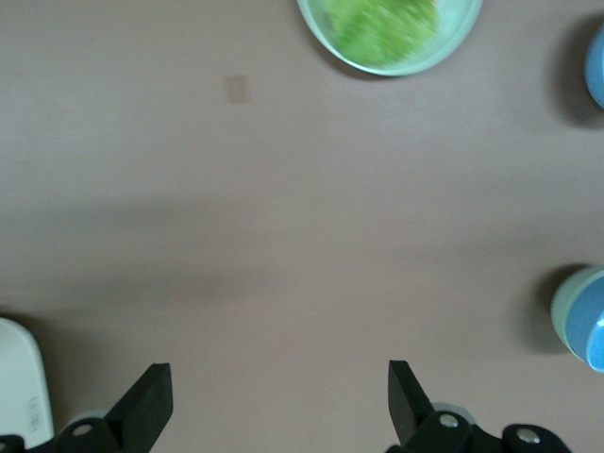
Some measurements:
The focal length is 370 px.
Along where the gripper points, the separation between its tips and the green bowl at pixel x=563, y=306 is 28.7 centimeters.
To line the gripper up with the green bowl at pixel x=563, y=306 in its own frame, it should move 33.5 centimeters to the right and 5.8 centimeters down.
